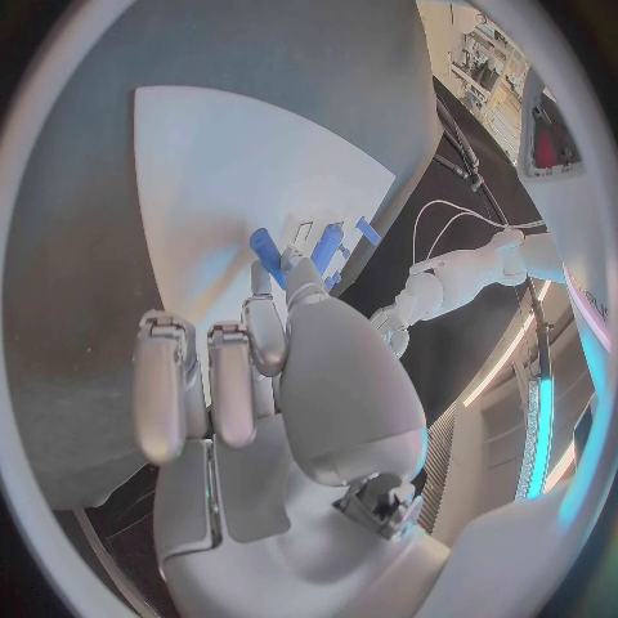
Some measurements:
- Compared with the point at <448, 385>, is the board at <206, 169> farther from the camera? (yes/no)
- No
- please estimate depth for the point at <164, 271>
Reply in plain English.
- Seen from the camera, the point at <164, 271> lies at a depth of 8.3 centimetres.
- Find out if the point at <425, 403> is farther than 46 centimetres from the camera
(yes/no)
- Yes
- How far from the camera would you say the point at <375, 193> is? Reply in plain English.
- From the viewpoint of this photo, the point at <375, 193> is 25.7 centimetres away.
